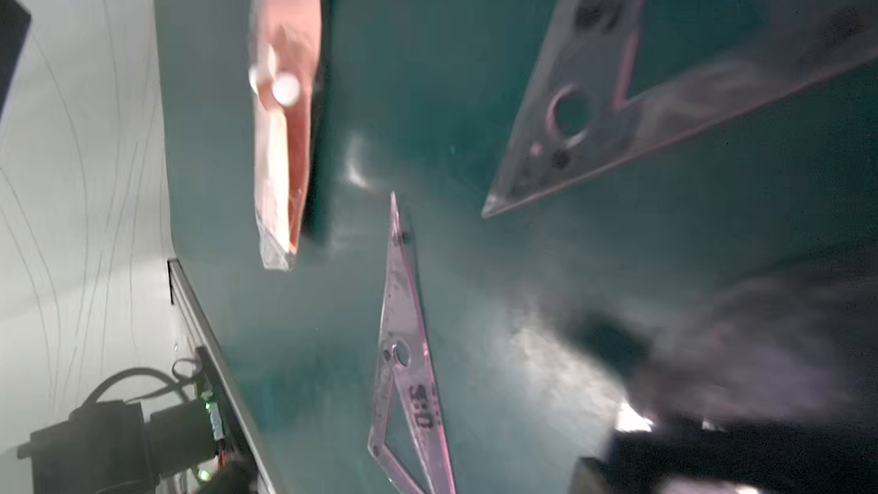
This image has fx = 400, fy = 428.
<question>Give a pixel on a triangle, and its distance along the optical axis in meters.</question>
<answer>x=406, y=404, 0.163 m</answer>
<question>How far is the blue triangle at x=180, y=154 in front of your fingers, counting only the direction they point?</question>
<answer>Not in frame</answer>
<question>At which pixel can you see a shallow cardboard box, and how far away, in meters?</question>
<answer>Can't see any shallow cardboard box</answer>
